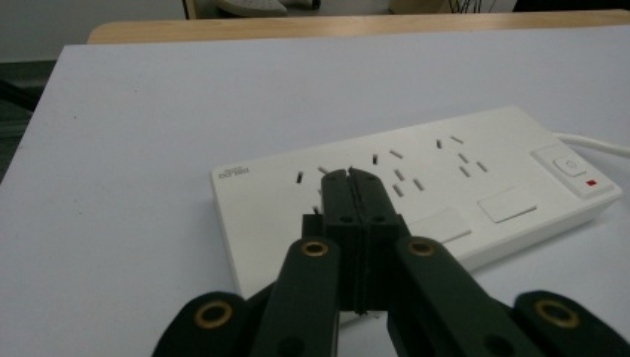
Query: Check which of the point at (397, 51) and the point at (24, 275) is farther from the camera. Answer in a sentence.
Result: I think the point at (397, 51).
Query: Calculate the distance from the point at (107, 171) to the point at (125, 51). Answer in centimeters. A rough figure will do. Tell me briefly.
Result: Around 14 centimeters, point to point.
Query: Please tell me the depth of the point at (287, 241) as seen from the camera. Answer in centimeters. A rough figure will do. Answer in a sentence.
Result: The depth is 14 centimeters.
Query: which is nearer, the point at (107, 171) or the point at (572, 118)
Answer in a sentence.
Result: The point at (107, 171) sits closer.
